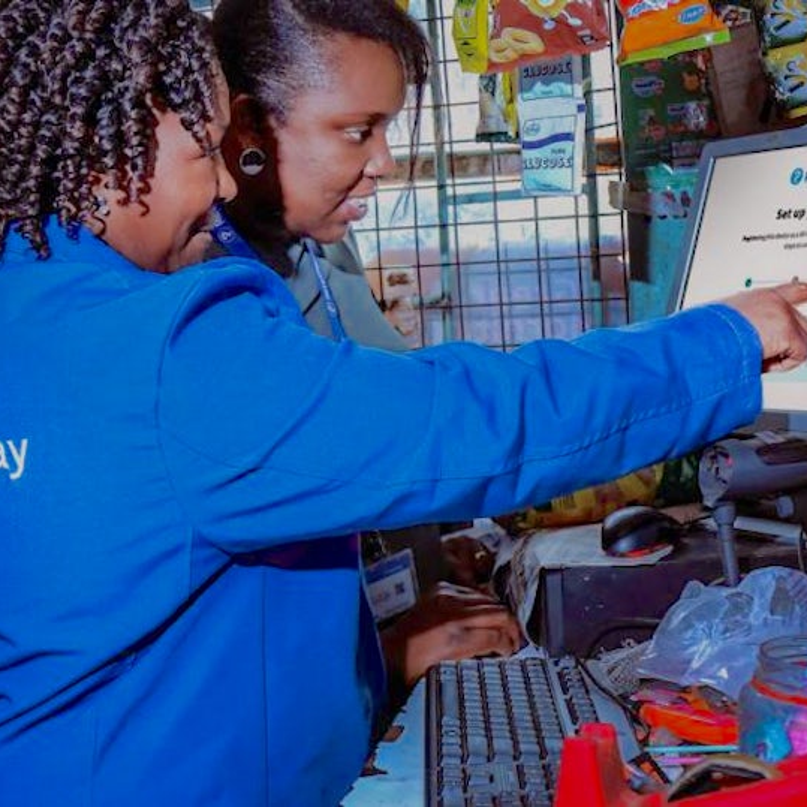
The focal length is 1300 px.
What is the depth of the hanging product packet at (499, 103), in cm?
224.7
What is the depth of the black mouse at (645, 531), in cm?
164.7
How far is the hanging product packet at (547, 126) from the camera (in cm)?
214.6
